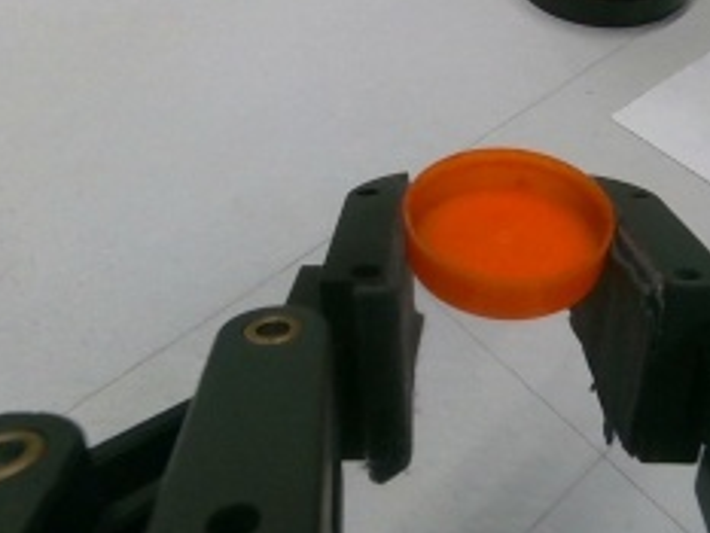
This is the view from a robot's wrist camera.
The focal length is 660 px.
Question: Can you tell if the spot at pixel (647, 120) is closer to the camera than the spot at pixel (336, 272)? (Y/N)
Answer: N

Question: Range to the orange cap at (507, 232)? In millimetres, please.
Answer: 80

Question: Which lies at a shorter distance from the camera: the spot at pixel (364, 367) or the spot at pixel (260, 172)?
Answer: spot at pixel (364, 367)

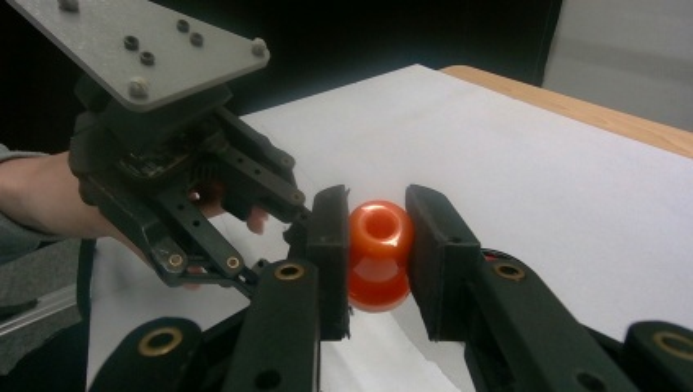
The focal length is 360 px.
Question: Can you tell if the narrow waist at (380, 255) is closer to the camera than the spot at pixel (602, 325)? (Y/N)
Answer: Y

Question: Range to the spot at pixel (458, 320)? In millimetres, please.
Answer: 76

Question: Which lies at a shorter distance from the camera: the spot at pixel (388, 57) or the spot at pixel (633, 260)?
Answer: spot at pixel (633, 260)

